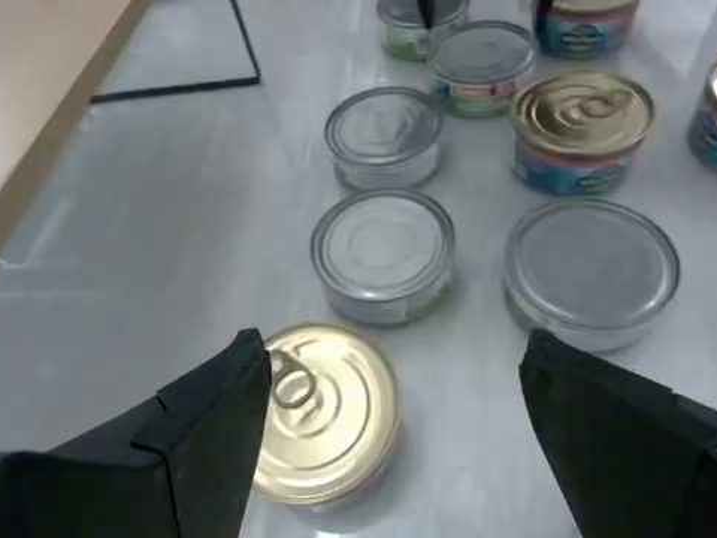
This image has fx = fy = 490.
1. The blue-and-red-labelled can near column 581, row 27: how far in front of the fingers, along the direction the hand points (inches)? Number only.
12.8
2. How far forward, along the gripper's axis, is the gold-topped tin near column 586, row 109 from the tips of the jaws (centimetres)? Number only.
22.5
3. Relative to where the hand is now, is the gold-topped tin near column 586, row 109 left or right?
right
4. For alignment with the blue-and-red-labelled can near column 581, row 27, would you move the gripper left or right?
right
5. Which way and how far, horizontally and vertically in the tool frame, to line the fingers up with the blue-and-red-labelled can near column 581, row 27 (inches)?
right by 6.8, then up by 4.3
